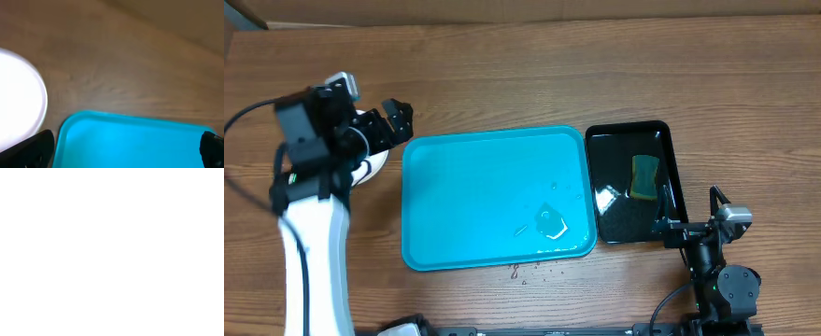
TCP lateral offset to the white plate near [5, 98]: Left: 21.4 cm
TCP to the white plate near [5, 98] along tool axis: 15.4 cm
